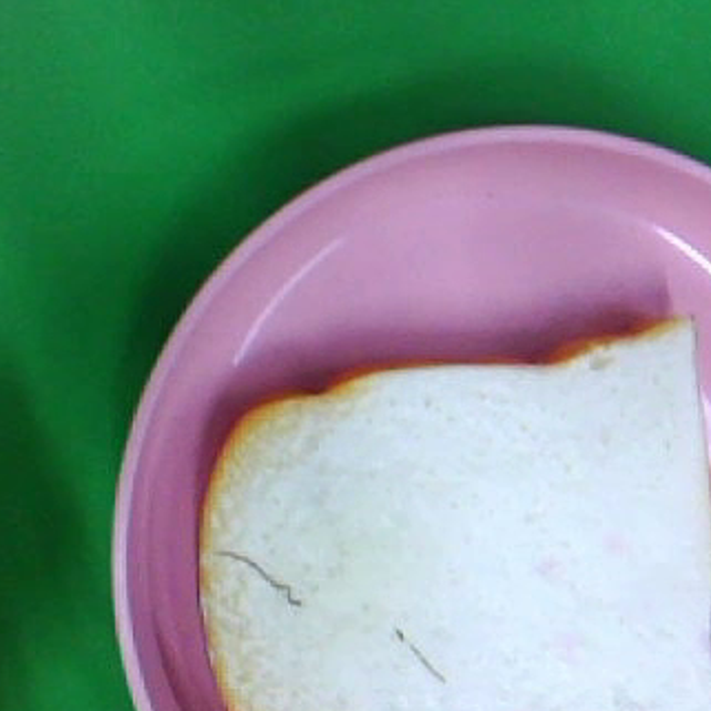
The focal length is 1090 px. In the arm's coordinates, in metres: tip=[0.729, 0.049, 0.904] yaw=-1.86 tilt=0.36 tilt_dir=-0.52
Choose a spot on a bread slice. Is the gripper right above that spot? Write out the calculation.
Bread slice: at (464, 559)
Spot straight below the gripper: (212, 399)
Offset right in the image ≈ 0.063 m
Offset up in the image ≈ -0.037 m
Image right, in the arm's axes = (cos(yaw), sin(yaw)) = (cos(-1.86), sin(-1.86)) = (-0.285, -0.958)
Image up, in the arm's axes = (-sin(yaw), cos(yaw)) = (0.958, -0.285)
Move = offset right × image right + offset up × image up = 0.063 × (-0.285, -0.958) + (-0.037) × (0.958, -0.285) = (-0.053, -0.050) m
Target = tip + move = (0.729, 0.049) + (-0.053, -0.050) = (0.676, -0.001) m
Length of the move = √((-0.053)² + (-0.050)²) = 0.073 m
Lined up (within 0.02 m)? 0.073 ≥ 0.02, so no
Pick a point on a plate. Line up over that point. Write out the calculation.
Plate: at (512, 242)
Spot straight below the gripper: (212, 399)
Offset right in the image ≈ 0.079 m
Offset up in the image ≈ 0.041 m
Image right, in the arm's axes = (cos(yaw), sin(yaw)) = (cos(-1.86), sin(-1.86)) = (-0.285, -0.958)
Image up, in the arm's axes = (-sin(yaw), cos(yaw)) = (0.958, -0.285)
Move = offset right × image right + offset up × image up = 0.079 × (-0.285, -0.958) + 0.041 × (0.958, -0.285) = (0.017, -0.087) m
Target = tip + move = (0.729, 0.049) + (0.017, -0.087) = (0.746, -0.038) m
Length of the move = √(0.017² + (-0.087)²) = 0.089 m
Lined up before the move (within 0.02 m)? 0.089 ≥ 0.02, so no
